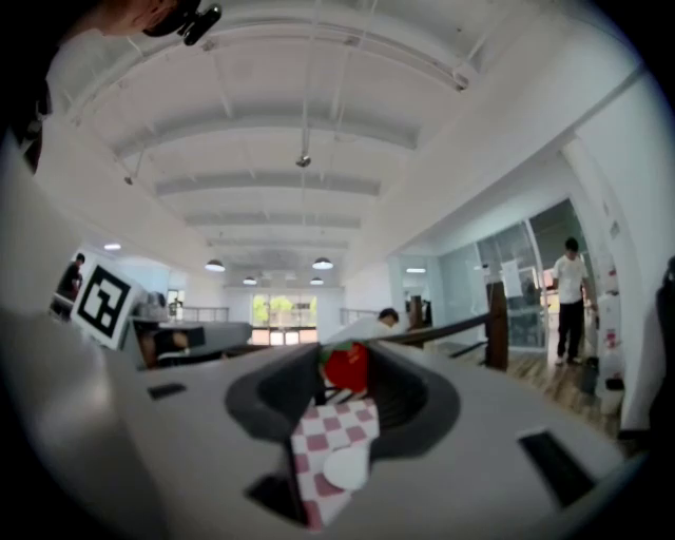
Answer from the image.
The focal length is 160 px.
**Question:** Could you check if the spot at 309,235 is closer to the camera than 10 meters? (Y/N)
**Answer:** Y

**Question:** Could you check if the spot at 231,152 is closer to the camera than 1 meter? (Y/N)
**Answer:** N

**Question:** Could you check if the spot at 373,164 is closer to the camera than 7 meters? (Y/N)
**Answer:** Y

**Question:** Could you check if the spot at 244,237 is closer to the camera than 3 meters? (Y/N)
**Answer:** N

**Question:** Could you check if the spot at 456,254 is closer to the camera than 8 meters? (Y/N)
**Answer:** Y

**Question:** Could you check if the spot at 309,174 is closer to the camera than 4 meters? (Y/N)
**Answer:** Y

